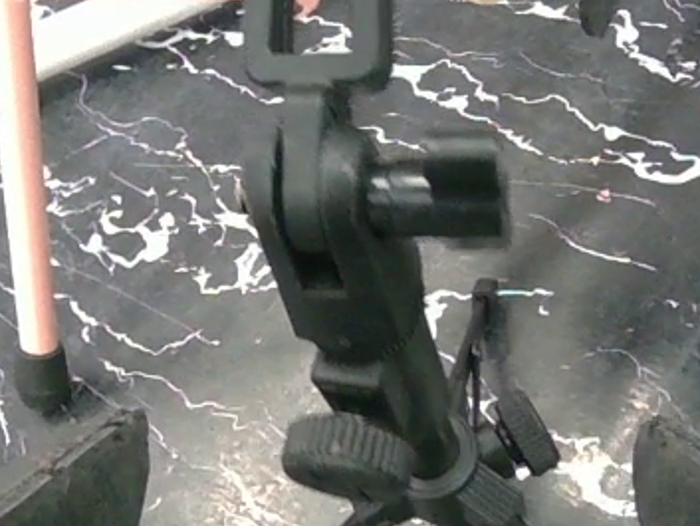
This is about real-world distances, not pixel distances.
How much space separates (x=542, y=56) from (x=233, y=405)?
20.4 centimetres

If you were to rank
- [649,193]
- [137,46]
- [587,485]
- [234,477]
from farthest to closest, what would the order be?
[137,46] > [649,193] > [234,477] > [587,485]

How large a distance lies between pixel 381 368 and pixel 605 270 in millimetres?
204

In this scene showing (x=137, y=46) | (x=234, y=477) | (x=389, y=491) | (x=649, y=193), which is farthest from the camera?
(x=137, y=46)

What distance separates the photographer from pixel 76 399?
34.4 cm

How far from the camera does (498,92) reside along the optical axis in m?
0.380

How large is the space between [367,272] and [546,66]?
29.0cm

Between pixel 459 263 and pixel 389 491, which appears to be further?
pixel 459 263

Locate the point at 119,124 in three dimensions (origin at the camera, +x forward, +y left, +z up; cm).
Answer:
(42.5, 11.0, 6.6)

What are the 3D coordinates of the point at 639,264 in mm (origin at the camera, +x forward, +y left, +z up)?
(316, -109, -1)

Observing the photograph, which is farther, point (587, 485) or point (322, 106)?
point (587, 485)

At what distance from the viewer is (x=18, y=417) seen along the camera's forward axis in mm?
346

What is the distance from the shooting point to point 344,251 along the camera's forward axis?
4.50 inches

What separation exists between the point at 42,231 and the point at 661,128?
0.794 ft

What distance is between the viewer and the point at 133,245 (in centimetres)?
38.1

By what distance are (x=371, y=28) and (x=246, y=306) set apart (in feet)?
0.801

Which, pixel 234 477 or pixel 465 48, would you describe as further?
pixel 465 48

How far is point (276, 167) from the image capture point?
0.112 metres

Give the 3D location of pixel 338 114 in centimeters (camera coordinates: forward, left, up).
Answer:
(11.5, 0.1, 1.9)

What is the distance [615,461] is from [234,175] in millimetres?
207

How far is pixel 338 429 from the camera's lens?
0.436 feet

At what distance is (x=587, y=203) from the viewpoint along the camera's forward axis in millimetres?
337

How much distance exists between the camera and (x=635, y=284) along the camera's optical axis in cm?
31.2
